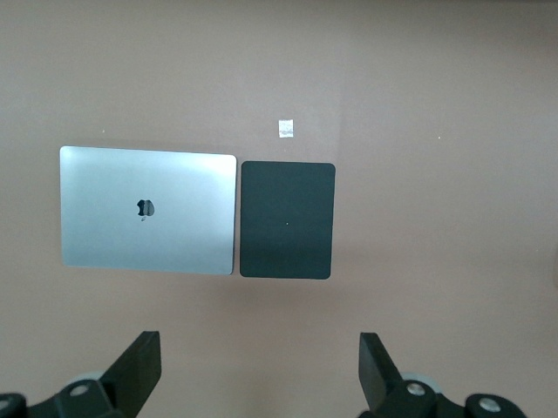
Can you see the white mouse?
No
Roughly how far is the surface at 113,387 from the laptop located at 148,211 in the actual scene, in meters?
0.509 m
